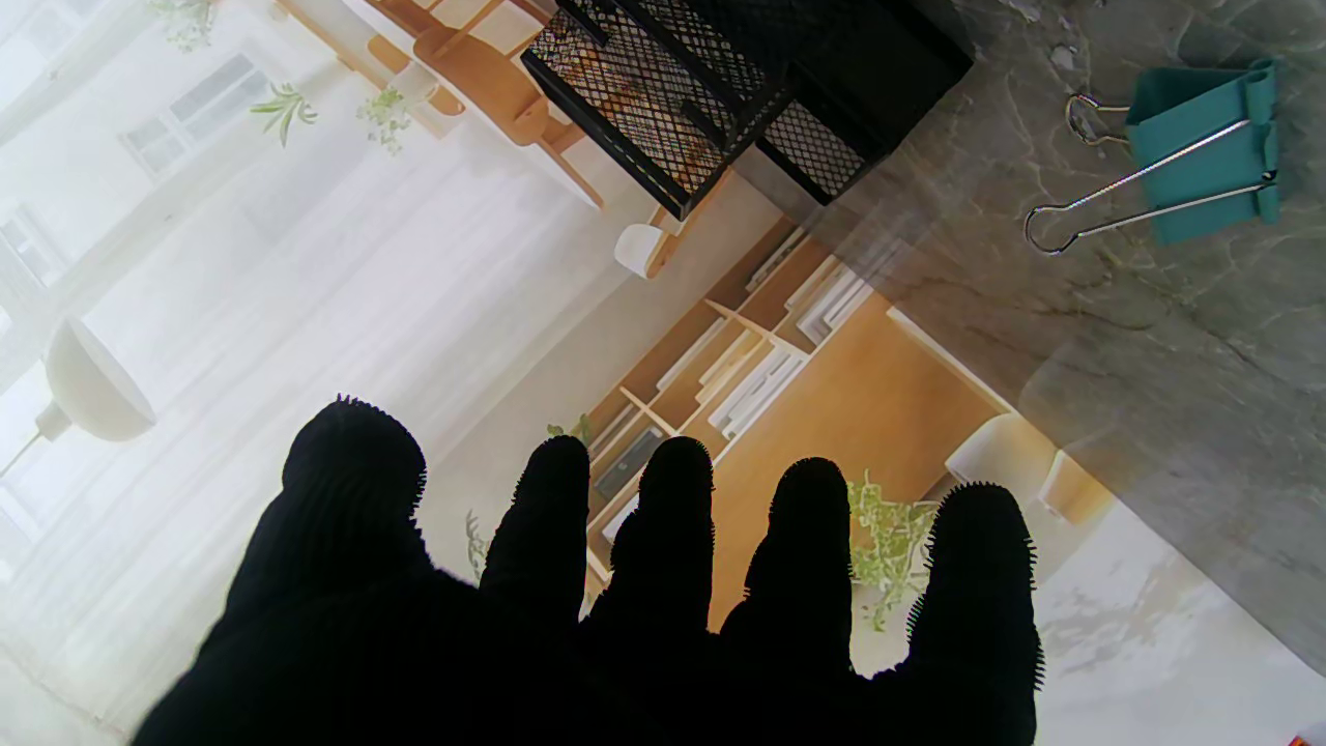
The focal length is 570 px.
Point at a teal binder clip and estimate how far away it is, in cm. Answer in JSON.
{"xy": [1199, 122], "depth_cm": 13.8}
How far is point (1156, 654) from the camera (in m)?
0.464
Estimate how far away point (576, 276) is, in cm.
51.9
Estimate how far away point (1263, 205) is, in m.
0.152
